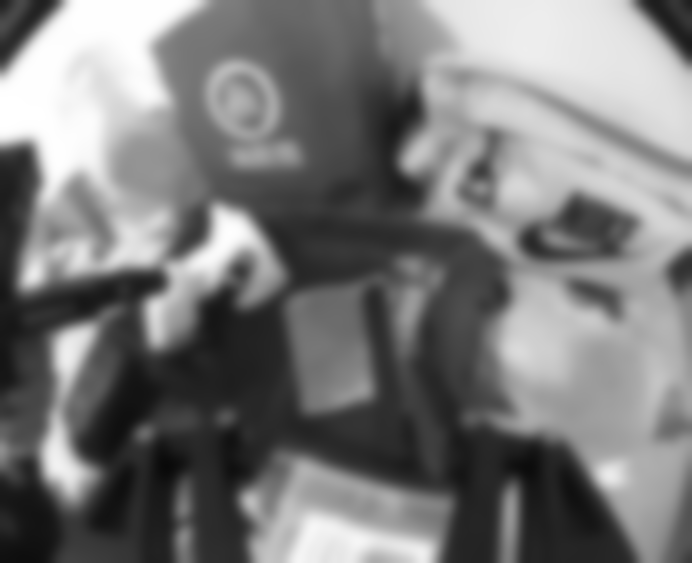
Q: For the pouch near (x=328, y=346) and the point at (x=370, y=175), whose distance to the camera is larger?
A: The point at (x=370, y=175)
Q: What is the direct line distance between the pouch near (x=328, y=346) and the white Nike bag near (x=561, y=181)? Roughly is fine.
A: 22 centimeters
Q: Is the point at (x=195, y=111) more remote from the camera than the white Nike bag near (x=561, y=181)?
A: Yes
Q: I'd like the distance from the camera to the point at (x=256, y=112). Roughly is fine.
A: 22 centimeters
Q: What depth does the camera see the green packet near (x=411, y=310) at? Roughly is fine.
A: 21 centimeters
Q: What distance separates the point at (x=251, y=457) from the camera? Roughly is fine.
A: 6 centimeters
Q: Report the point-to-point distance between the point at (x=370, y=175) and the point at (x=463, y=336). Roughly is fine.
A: 16 centimeters
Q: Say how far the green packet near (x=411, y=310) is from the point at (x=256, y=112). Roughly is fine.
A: 22 centimeters
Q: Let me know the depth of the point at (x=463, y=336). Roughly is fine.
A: 17 centimeters
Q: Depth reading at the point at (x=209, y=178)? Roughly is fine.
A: 35 centimeters
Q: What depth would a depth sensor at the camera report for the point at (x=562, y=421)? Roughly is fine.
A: 15 centimeters
